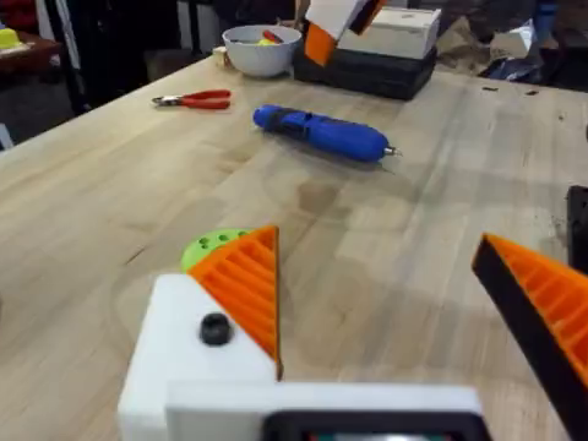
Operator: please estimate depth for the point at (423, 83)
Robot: 82.3 centimeters
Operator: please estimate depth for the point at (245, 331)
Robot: 13.8 centimeters
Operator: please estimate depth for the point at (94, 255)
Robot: 43.5 centimeters
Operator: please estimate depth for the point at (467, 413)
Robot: 10.6 centimeters
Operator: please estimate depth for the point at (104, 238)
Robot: 45.8 centimeters
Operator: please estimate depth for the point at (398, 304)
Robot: 39.4 centimeters
